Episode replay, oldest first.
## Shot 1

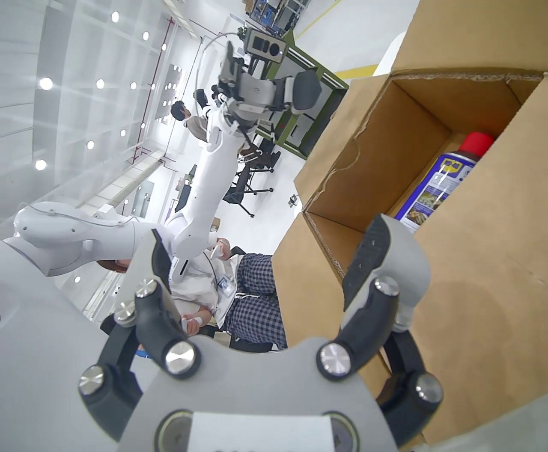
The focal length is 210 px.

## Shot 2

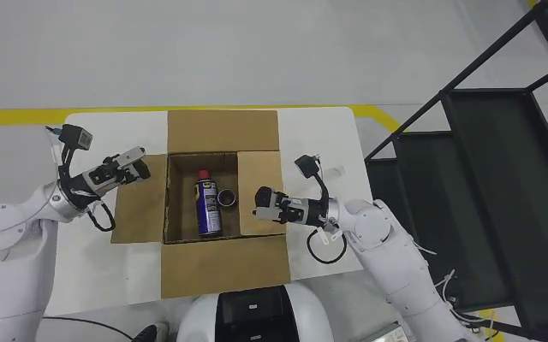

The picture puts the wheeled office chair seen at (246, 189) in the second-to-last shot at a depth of 3.06 meters.
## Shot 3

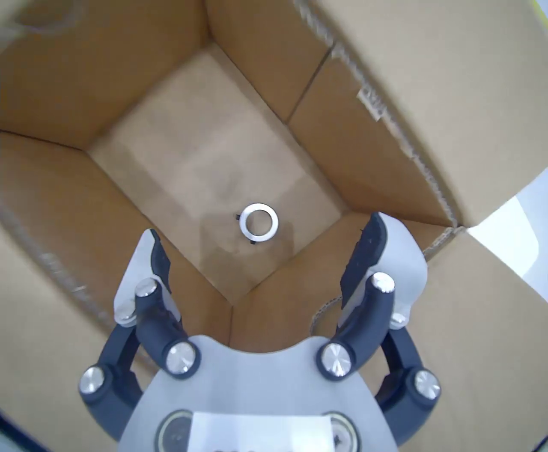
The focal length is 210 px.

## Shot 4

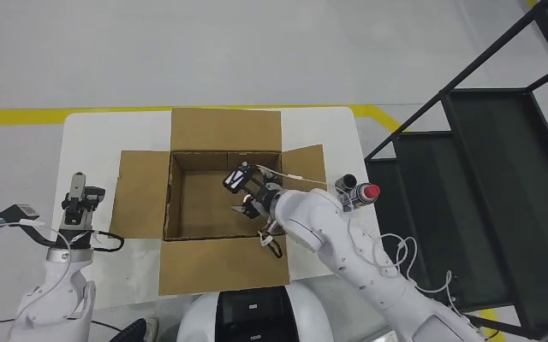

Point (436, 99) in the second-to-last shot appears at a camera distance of 0.12 meters.
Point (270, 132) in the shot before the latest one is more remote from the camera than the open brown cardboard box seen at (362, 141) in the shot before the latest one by 0.11 meters.
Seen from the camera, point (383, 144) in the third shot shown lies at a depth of 0.14 meters.
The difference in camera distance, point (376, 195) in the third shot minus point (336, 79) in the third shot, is 0.06 meters.
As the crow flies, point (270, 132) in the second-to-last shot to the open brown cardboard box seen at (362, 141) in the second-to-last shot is 0.14 meters.
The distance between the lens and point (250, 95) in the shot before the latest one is 0.26 meters.
